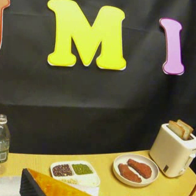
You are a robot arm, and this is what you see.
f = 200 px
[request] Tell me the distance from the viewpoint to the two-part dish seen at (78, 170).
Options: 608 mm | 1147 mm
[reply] 608 mm
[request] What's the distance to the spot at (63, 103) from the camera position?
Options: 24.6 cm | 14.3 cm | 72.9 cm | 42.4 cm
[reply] 72.9 cm
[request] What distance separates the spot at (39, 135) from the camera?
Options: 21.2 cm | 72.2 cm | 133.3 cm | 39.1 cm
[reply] 72.2 cm
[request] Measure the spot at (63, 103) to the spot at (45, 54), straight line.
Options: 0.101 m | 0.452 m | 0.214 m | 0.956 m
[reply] 0.214 m
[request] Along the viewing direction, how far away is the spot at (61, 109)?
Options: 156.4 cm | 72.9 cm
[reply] 72.9 cm
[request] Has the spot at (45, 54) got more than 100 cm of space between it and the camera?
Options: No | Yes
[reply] No
